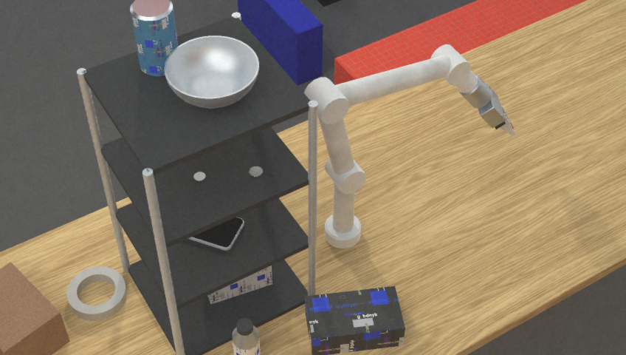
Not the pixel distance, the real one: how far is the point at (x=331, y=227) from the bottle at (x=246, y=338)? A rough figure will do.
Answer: The distance is about 1ft.
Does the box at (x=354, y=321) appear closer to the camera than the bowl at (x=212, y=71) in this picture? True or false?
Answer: False.
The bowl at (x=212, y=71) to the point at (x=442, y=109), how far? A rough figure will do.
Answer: Estimated: 3ft.
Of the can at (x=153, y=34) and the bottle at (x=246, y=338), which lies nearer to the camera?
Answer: That would be the can.
